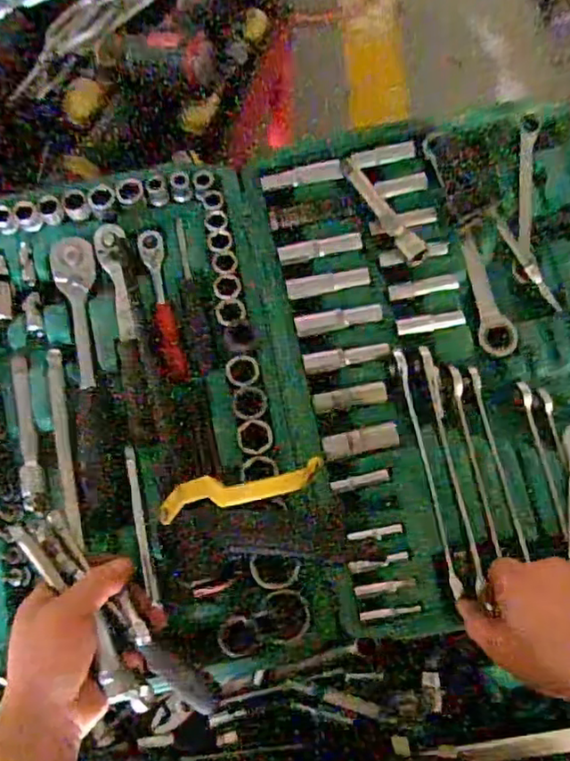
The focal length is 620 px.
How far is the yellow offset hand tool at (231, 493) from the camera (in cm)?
49.5
